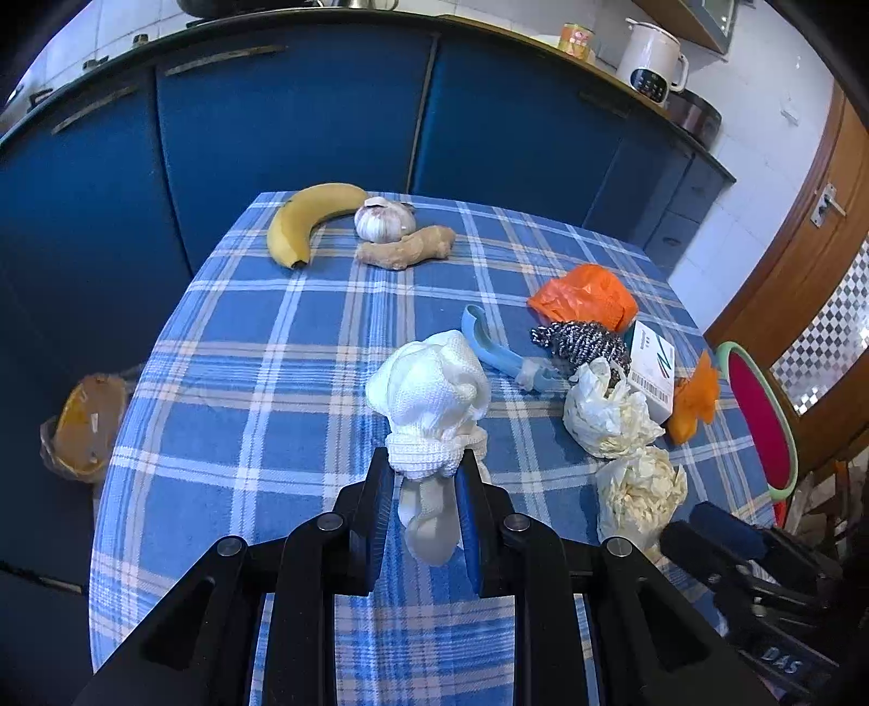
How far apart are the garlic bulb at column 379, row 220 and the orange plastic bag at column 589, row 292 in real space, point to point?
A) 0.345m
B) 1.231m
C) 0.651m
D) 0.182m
D) 0.182m
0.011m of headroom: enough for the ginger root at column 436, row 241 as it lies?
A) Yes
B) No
B) No
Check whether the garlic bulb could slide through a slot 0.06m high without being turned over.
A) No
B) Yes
B) Yes
